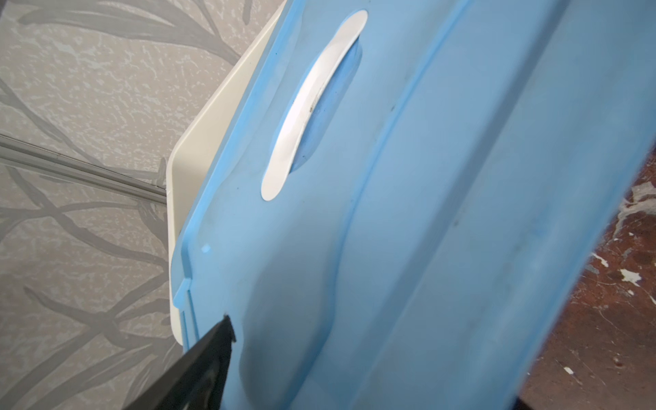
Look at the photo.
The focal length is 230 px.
For this image, determine the depth of point column 321, row 14.
Answer: Approximately 168 millimeters.
For this image, determine the depth of point column 321, row 157.
Answer: Approximately 119 millimeters.
For this image, determine the depth of point column 179, row 155.
Answer: Approximately 303 millimeters.
For this image, determine the depth of point column 566, row 322.
Answer: Approximately 191 millimeters.
For this image, determine the depth of point column 172, row 179.
Answer: Approximately 281 millimeters.
For this image, determine the depth of point column 482, row 393.
Answer: Approximately 60 millimeters.
the depth at point column 187, row 286?
Answer: Approximately 169 millimeters.
